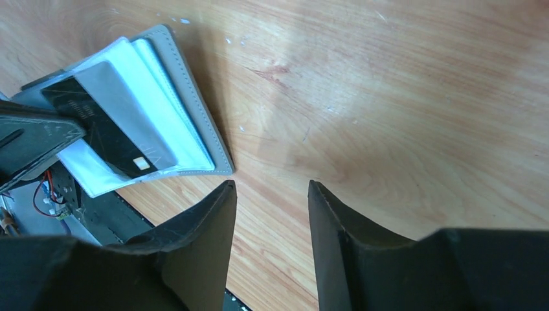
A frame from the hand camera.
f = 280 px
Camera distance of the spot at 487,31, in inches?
3.9 in
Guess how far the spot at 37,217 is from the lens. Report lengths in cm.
56.7 cm
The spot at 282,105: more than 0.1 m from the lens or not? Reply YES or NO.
YES
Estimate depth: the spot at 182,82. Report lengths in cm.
16.9 cm
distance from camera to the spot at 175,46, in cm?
15.8 cm
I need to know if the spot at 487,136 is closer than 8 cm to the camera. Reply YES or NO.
NO
